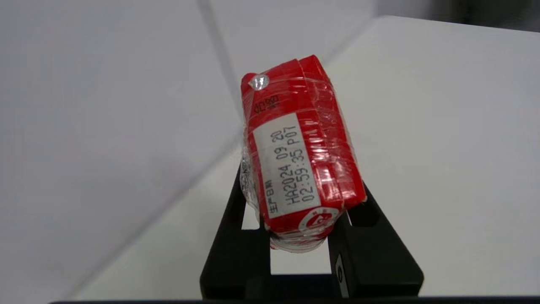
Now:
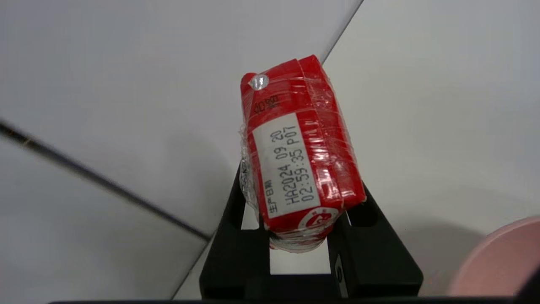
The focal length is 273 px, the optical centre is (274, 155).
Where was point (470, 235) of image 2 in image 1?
out of view
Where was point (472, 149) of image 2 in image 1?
out of view
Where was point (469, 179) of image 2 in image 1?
out of view
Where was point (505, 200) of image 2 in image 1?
out of view
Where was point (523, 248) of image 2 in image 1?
out of view
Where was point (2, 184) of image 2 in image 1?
out of view
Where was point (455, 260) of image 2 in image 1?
out of view
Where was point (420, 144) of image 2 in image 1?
out of view
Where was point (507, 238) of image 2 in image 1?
out of view
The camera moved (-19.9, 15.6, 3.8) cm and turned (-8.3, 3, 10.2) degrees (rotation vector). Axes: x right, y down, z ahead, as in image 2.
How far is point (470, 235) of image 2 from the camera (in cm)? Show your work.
Same point in image 1: out of view, so can't triangulate
Depth by eye: about 20.6 cm
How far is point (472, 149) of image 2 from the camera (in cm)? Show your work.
Same point in image 1: out of view, so can't triangulate
Depth by eye: about 23.9 cm
